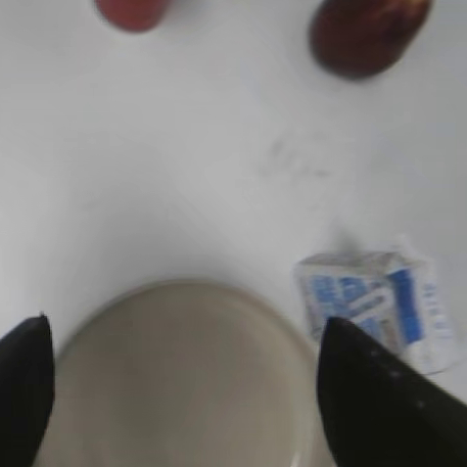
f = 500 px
Lining up the fingers on the red can seen at <135, 11> means moving them 0.03 m left and 0.08 m up.
Along where the gripper points, the separation between its tips and the red can seen at <135, 11> is 0.26 m.
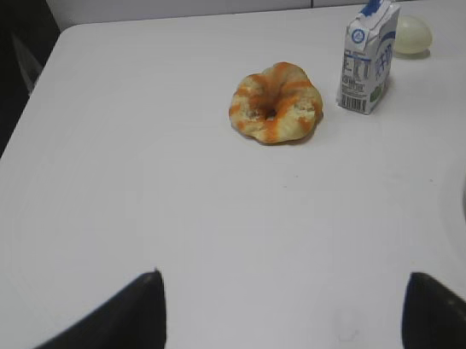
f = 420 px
Lining up the fingers on the milk seen at <370, 33> means moving them 0.09 m right and 0.07 m up.
Along where the gripper points, the separation between its tips and the milk seen at <370, 33> is 0.36 m.
